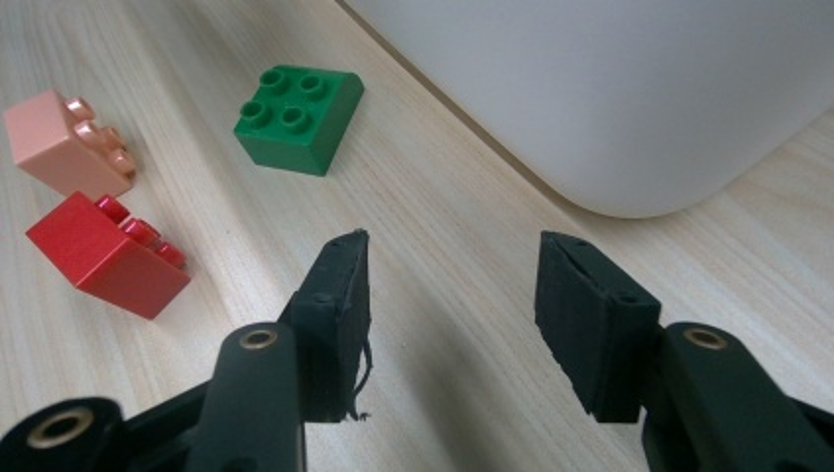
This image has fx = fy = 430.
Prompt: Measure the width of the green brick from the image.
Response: 35 millimeters

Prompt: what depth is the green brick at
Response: 148 millimeters

